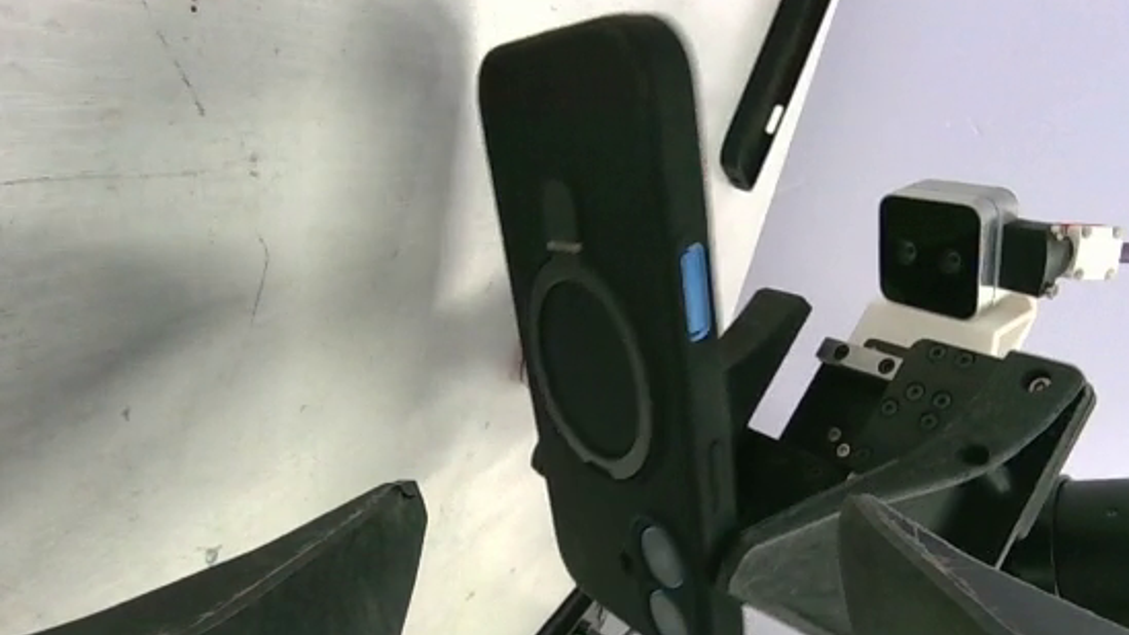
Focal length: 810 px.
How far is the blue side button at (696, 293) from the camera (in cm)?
16.4
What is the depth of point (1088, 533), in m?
0.272
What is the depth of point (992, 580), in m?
0.100
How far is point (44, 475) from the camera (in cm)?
14.1
